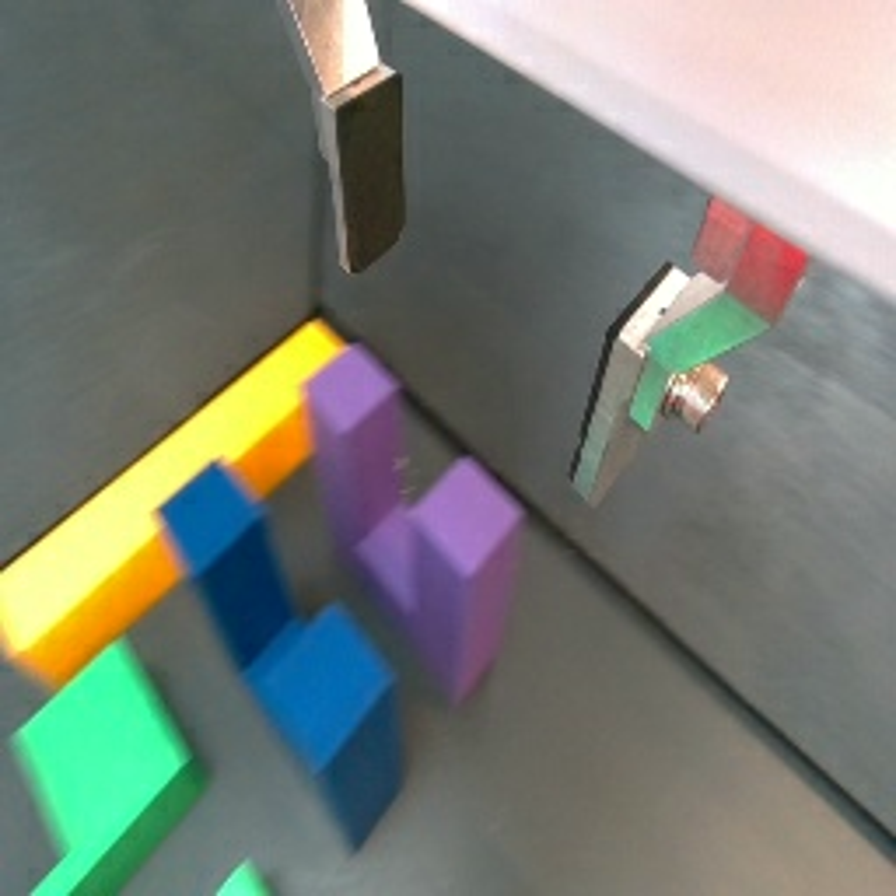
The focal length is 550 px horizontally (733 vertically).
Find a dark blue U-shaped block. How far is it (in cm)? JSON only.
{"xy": [215, 526], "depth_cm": 20.1}
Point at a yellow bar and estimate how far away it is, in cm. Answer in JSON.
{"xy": [92, 575], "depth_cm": 26.1}
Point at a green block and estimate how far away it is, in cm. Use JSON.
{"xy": [106, 768], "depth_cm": 22.7}
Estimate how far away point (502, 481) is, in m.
0.337
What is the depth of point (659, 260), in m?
0.289
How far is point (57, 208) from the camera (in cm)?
31.0
